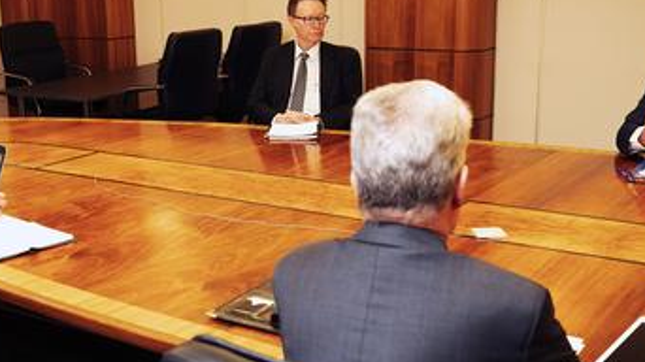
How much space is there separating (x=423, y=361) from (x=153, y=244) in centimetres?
128

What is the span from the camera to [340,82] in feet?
13.8

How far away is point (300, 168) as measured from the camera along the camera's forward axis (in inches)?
123

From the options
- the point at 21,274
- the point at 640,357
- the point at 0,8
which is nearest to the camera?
the point at 640,357

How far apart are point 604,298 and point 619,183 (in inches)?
41.0

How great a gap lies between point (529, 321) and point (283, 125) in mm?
2526

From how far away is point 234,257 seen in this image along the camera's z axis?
2.20 m

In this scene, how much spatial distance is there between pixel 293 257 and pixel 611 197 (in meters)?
1.65

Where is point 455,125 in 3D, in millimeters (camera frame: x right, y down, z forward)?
(204, -87, 1320)

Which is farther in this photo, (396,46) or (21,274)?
(396,46)

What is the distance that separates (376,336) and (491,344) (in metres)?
0.15

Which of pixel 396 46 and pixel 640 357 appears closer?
pixel 640 357

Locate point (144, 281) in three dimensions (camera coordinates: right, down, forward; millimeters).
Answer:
(-433, 244, 2031)

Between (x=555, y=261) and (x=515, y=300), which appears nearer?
(x=515, y=300)

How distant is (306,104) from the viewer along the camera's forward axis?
4233 millimetres

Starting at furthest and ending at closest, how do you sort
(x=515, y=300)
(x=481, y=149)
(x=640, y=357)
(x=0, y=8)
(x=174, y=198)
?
(x=0, y=8)
(x=481, y=149)
(x=174, y=198)
(x=640, y=357)
(x=515, y=300)

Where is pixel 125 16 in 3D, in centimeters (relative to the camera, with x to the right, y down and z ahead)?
(-175, -147, 730)

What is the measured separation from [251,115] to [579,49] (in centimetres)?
254

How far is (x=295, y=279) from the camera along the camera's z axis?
1.30 meters

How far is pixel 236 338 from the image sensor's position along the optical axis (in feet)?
5.68

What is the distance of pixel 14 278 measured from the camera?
2.06 metres

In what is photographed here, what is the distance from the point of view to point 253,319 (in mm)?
1784

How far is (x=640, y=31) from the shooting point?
5448 mm
